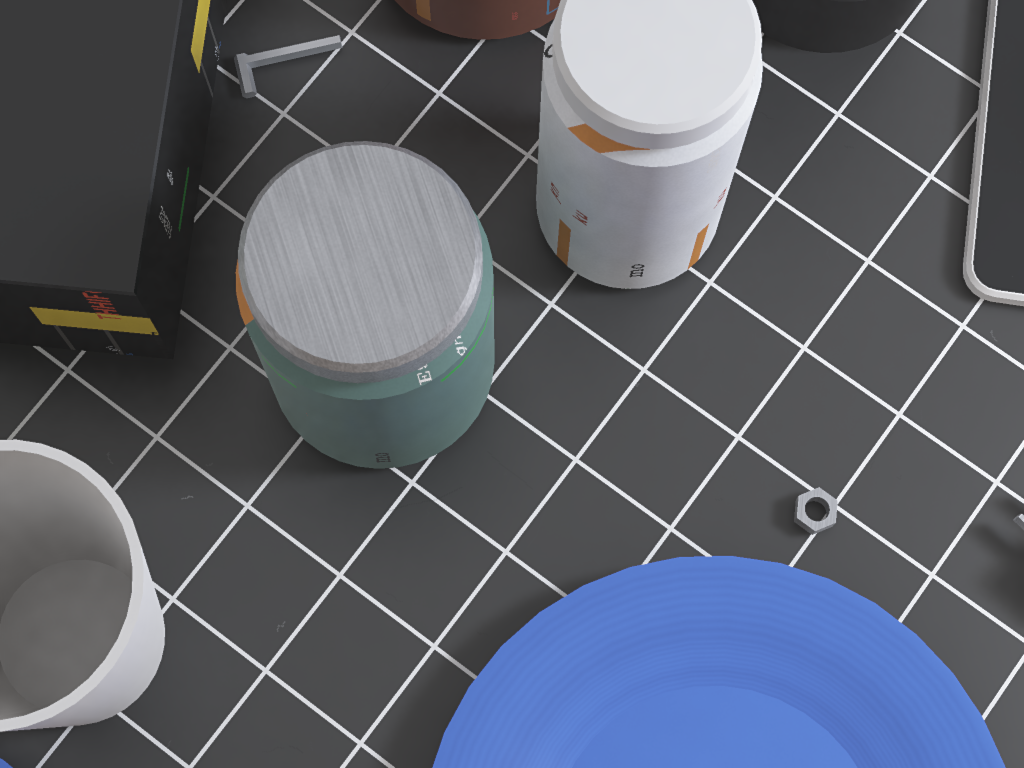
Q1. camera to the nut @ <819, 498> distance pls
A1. ~63.9 cm

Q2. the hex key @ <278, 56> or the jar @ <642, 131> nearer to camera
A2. the jar

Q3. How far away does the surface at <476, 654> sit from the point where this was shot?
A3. ~63.0 cm

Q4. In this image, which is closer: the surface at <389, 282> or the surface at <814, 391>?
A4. the surface at <389, 282>

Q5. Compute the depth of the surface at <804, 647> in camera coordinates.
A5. ~62.0 cm

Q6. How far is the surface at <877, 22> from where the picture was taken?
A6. ~67.0 cm

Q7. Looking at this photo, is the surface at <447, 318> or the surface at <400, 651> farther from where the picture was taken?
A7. the surface at <400, 651>

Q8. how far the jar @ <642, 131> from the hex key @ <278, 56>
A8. ~19.3 cm

